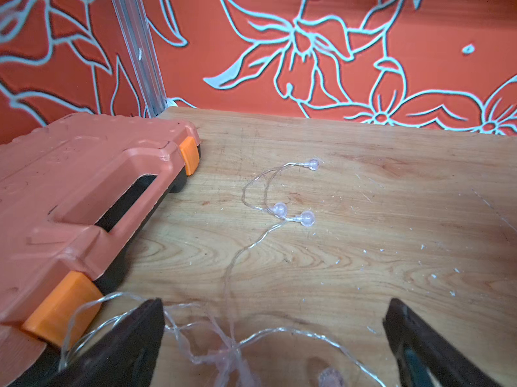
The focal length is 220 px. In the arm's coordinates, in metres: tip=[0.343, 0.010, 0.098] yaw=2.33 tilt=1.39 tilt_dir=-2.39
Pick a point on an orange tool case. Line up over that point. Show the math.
Orange tool case: pixel (61, 194)
Spot straight below the gripper: (270, 374)
Gap right in the picture ≈ -0.184 m
Gap up in the picture ≈ 0.101 m
Picture right, in the arm's axes = (cos(yaw), sin(yaw)) = (cos(2.33), sin(2.33)) = (-0.688, 0.725)
Picture up, in the arm's axes = (-sin(yaw), cos(yaw)) = (-0.725, -0.688)
Move = gap right · picture right + gap up · picture up = -0.184 · (-0.688, 0.725) + 0.101 · (-0.725, -0.688) = (0.053, -0.203) m
New position = tip + move = (0.343, 0.010) + (0.053, -0.203) = (0.396, -0.193) m
Length of the move = √(0.053² + (-0.203)²) = 0.210 m
Lined up to begin with (within 0.02 m)? 0.210 ≥ 0.02, so no
